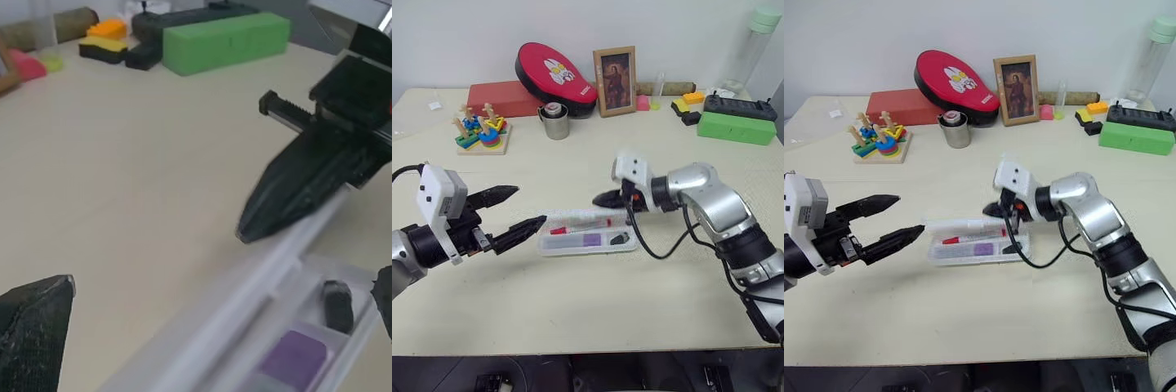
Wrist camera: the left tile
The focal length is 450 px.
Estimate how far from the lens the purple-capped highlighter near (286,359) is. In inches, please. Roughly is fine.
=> 10
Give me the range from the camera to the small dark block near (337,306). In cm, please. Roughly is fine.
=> 27
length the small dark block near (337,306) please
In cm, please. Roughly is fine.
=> 3
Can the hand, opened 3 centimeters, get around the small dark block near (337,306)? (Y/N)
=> Y
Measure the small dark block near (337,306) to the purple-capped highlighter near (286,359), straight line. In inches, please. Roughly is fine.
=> 2
